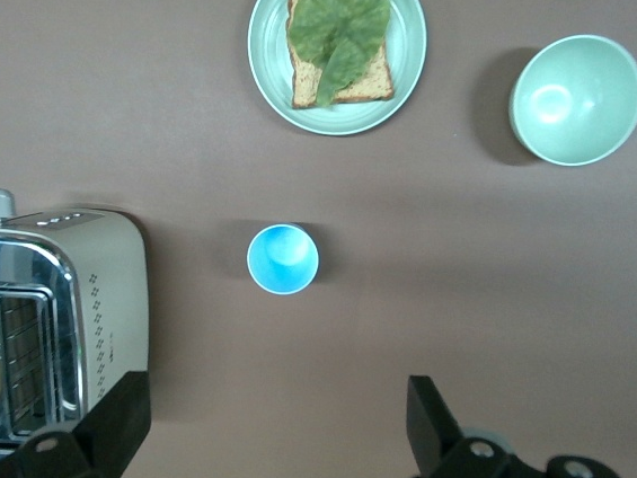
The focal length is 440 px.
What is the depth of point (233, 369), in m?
0.585
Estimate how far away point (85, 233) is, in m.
0.432
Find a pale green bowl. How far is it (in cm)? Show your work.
Position in the image: (577, 96)
Edge pixels: (534, 57), (621, 144)
Apparent size = √((621 − 534)² + (144 − 57)²) = 123 px
Physical size ≈ 13.3 cm
Distance from the camera = focal length × physical size / apparent size = 440 × 13.3 / 123 = 47.6 cm
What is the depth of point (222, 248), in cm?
55.6
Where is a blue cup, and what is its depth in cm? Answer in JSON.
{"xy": [282, 251], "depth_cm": 54.4}
